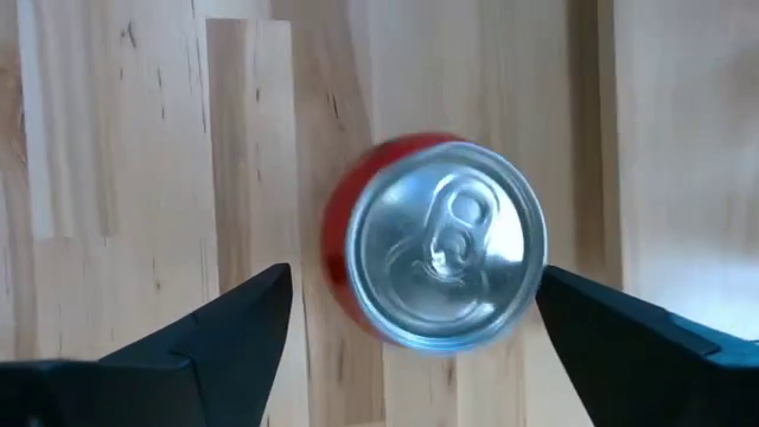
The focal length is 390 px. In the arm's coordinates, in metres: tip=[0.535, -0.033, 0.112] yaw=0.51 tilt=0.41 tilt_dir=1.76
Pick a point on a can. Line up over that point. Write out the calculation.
Can: at (435, 236)
Going straight down, the gripper lands at: (424, 279)
Error right in the image ≈ 0.001 m
Error up in the image ≈ 0.013 m
Image right, in the arm's axes = (cos(yaw), sin(yaw)) = (cos(0.51), sin(0.51)) = (0.873, 0.488)
Image up, in the arm's axes = (-sin(yaw), cos(yaw)) = (-0.488, 0.873)
Move = error right × image right + error up × image up = 0.001 × (0.873, 0.488) + 0.013 × (-0.488, 0.873) = (-0.005, 0.012) m
New position = tip + move = (0.535, -0.033) + (-0.005, 0.012) = (0.530, -0.021) m
Length of the move = √((-0.005)² + 0.012²) = 0.013 m
Lined up to begin with (within 0.02 m)? 0.013 < 0.02, so yes
